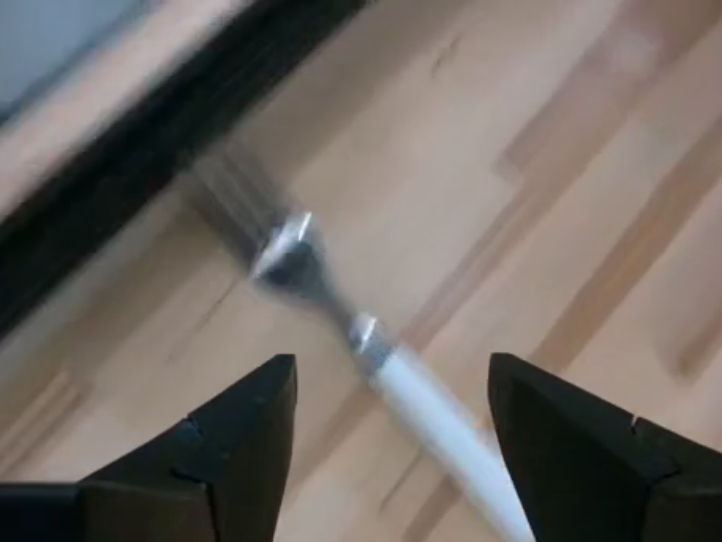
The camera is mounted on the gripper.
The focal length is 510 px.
If this photo were rotated 180 degrees, would the black rail @ (82, 237) end up right of centre? Yes
If we cropped this photo down to only its left half, would the black rail @ (82, 237) still be in it? Yes
